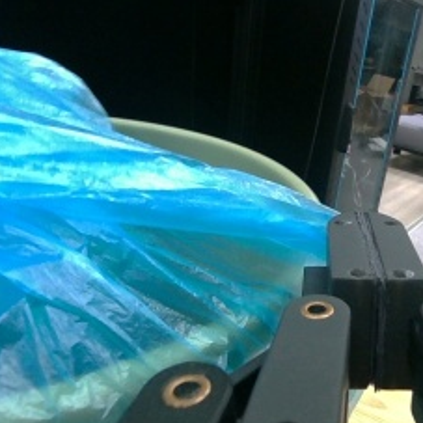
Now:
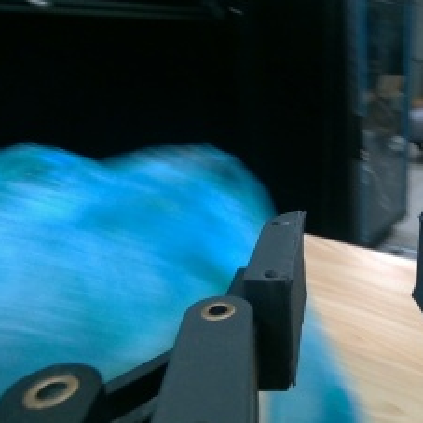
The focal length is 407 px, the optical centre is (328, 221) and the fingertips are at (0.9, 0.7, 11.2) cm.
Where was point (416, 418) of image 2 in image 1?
[396, 413]
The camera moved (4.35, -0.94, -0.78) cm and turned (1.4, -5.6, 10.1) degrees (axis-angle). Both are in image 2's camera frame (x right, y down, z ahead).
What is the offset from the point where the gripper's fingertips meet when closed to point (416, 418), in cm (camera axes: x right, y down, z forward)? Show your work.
In image 1: (396, 413)
Lens distortion: small
Corrected for the turn = (396, 413) rotated by (-1.4, 5.6, -10.1) degrees = (474, 411)
Disparity in x = 474 - 416 = 58 px
Pixels from centre = 474 - 328 = 146 px
Depth = (focal length * move right - pixels from centre * move ahead) / disparity = (407 * 4.35 - 146 * (-0.78)) / 58 = (1770.45 - (-113.88)) / 58 = 1884.33 / 58 = 32.5 cm
Right of the camera ~ 7.1 cm
Down from the camera ~ 15.8 cm
From the fingertips = (right, down, depth) - fingertips = (7.1, 15.8, 32.5) - (0.9, 0.7, 11.2) = (6.2, 15.1, 21.3) cm
Between the fingers? no
